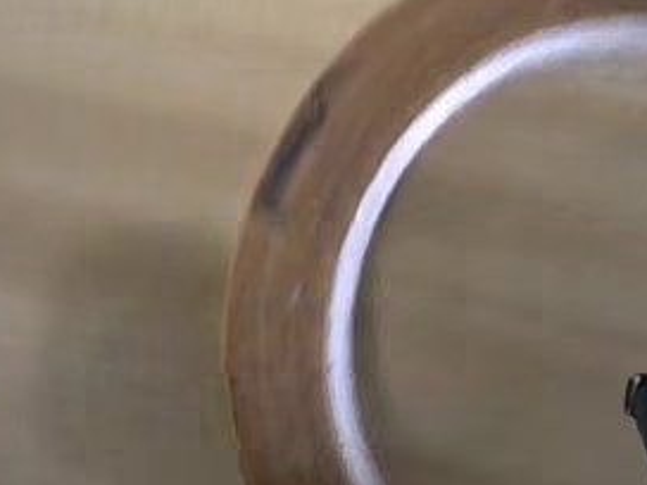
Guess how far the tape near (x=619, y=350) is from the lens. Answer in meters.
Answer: 0.135m.
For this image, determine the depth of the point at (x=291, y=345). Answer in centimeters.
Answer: 12.4cm.
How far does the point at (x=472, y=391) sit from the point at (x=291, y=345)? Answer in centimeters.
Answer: 2.6cm.
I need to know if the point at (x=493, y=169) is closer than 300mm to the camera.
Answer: Yep.
